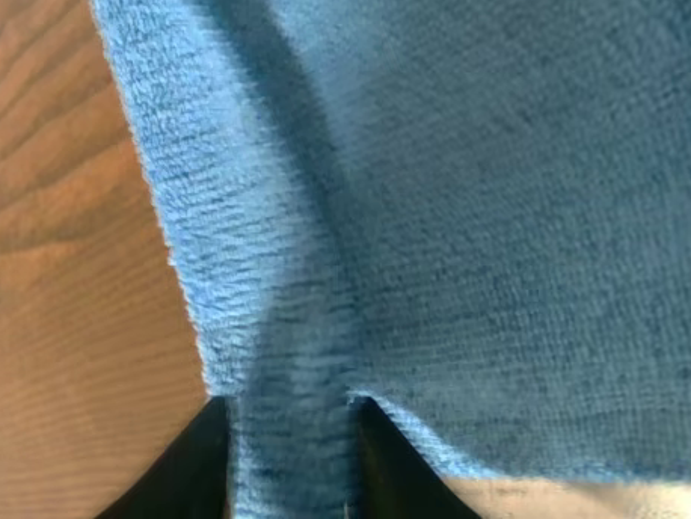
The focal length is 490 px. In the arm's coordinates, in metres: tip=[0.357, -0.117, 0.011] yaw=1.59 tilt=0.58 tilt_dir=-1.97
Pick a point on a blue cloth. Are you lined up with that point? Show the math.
Blue cloth: pixel (454, 154)
Going straight down, the gripper lands at: (286, 419)
Offset right in the image ≈ 0.024 m
Offset up in the image ≈ 0.052 m
Image right, in the arm's axes = (cos(yaw), sin(yaw)) = (cos(1.59), sin(1.59)) = (-0.019, 1.000)
Image up, in the arm's axes = (-sin(yaw), cos(yaw)) = (-1.000, -0.019)
Move = offset right · image right + offset up · image up = 0.024 · (-0.019, 1.000) + 0.052 · (-1.000, -0.019) = (-0.052, 0.023) m
Goal = tip + move = (0.357, -0.117) + (-0.052, 0.023) = (0.305, -0.094) m
Distance to move = √((-0.052)² + 0.023²) = 0.057 m
Lined up (within 0.02 m)? 0.057 ≥ 0.02, so no
